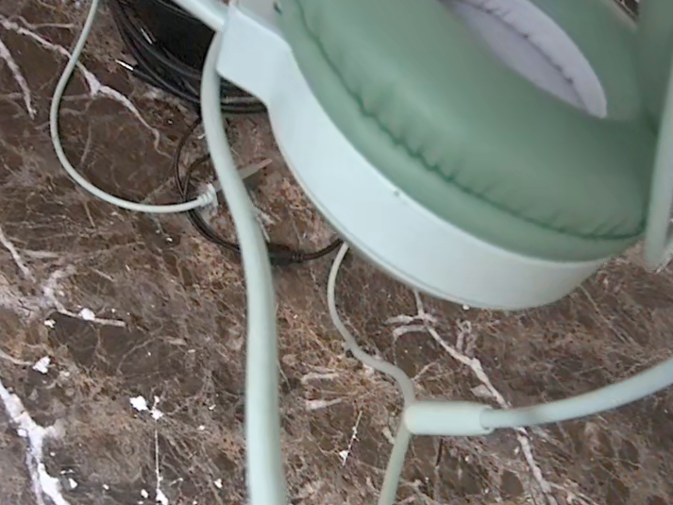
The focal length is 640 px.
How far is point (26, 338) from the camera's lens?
0.385 m

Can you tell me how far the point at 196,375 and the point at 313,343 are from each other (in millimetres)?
77

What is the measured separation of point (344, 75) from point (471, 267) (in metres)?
0.049

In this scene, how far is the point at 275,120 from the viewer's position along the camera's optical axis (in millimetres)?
160

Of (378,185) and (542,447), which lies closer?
(378,185)

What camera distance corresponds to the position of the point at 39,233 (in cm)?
41.4

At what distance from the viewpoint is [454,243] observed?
14.8 cm

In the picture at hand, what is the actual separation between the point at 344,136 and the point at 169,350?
282mm

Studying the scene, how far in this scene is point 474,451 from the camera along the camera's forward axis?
39.1 centimetres

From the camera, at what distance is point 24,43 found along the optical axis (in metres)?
0.472

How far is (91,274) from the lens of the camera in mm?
407

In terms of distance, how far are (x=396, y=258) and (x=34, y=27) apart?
0.424 meters

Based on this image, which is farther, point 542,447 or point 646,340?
point 646,340

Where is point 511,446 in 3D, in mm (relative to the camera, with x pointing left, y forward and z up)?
(-112, 396, -118)

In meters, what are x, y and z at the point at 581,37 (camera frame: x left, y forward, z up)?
(-0.063, 0.177, 0.050)

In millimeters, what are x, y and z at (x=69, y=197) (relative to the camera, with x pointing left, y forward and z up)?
(177, 428, 31)

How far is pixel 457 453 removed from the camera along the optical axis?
389 millimetres

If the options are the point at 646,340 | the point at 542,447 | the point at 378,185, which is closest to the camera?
the point at 378,185

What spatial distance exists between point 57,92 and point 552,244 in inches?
15.84

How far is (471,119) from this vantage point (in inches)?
5.31

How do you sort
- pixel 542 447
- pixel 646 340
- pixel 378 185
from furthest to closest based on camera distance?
pixel 646 340
pixel 542 447
pixel 378 185

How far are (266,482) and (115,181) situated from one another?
14.87 inches
